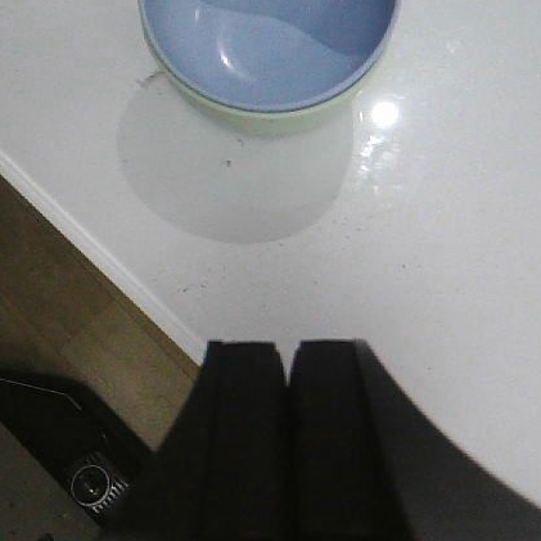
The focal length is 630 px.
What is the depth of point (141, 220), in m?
0.358
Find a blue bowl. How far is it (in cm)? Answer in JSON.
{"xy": [267, 17], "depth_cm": 38.4}
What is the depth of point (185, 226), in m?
0.358
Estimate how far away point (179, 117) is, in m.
0.383
